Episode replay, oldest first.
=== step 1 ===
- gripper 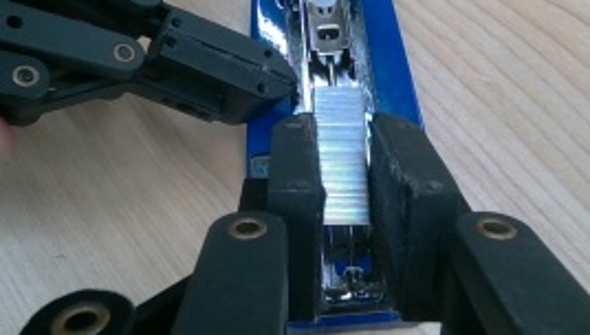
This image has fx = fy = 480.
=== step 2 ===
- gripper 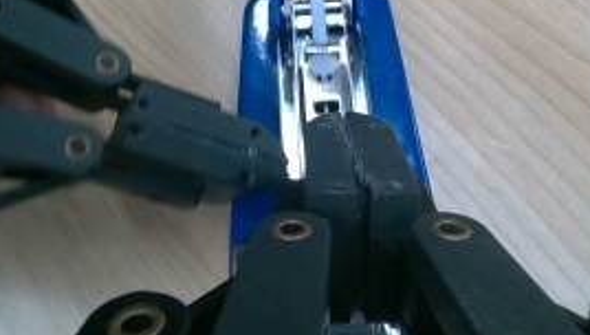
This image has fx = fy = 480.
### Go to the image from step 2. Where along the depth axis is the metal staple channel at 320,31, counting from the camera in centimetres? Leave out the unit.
12.6

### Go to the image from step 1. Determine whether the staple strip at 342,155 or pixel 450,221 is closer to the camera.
pixel 450,221

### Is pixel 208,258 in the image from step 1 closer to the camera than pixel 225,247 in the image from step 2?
yes

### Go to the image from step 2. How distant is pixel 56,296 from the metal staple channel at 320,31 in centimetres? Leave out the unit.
10.6

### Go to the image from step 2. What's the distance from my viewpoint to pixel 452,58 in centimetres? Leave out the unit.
15.6

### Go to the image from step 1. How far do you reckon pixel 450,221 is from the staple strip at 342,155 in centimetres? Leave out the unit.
2.9

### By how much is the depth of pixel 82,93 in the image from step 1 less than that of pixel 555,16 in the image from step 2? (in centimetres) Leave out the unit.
4.6

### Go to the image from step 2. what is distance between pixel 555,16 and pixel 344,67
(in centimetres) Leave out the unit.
9.8

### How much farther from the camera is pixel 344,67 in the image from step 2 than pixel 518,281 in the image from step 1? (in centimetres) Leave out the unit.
4.9

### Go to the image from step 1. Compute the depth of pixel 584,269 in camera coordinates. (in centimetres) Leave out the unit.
14.2

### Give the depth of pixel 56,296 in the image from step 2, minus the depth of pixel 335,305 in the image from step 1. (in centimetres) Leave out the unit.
3.1

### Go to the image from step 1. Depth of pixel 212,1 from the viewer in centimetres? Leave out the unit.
18.1

